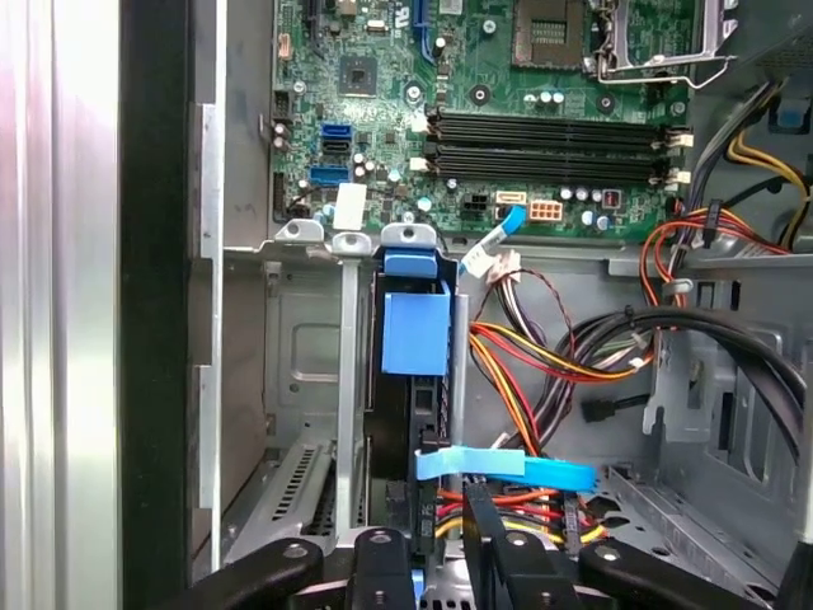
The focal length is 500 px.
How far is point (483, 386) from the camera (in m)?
0.32
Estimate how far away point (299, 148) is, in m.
0.29
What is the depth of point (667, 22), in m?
0.29
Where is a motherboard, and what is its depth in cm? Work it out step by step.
Position in the image: (470, 108)
Edge pixels: (272, 112), (687, 121)
Size in pixels = sqrt((687 - 272)^2 + (121 - 112)^2) = 415 px
Actual size ≈ 24.6 cm
Depth = focal length * actual size / size in pixels = 500 * 24.6 / 415 = 29.6 cm
